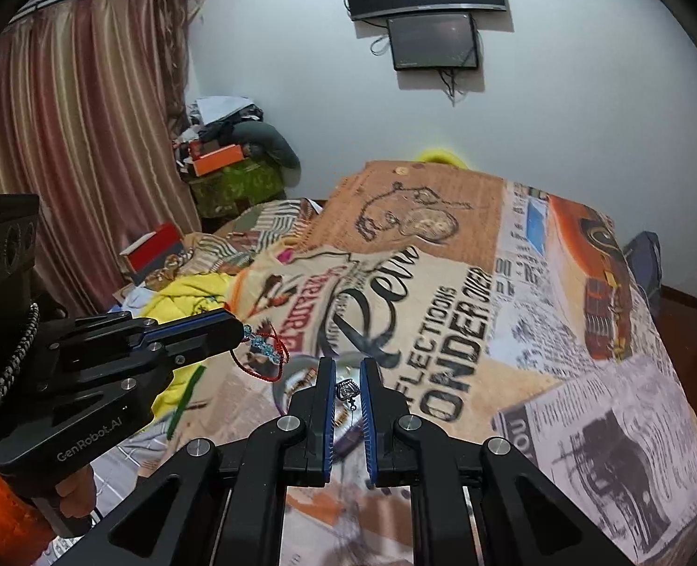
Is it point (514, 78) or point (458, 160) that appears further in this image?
point (458, 160)

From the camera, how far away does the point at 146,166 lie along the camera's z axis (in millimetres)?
1396

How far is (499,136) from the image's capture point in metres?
1.091

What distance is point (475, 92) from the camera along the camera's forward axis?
3.331 ft

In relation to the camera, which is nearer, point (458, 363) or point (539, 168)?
point (458, 363)

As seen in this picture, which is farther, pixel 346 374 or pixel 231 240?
pixel 231 240

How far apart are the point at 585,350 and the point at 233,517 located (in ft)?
1.304

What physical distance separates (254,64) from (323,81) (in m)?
0.532

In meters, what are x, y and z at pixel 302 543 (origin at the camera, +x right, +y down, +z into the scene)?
(-0.034, 0.198, 0.151)

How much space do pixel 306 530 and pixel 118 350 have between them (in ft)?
0.611

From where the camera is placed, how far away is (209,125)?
4.445 feet

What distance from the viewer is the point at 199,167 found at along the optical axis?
4.383 ft

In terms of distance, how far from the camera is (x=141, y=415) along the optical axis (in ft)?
0.255

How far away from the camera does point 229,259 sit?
890mm

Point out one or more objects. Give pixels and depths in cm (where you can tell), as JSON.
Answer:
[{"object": "bed", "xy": [561, 314], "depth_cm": 35.2}, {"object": "small pendant", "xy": [348, 390]}, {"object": "red cord bracelet", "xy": [265, 349]}]

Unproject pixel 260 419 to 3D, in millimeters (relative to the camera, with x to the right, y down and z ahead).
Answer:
(-85, 132, 248)

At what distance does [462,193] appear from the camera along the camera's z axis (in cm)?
65.7

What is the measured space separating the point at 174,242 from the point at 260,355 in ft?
3.525
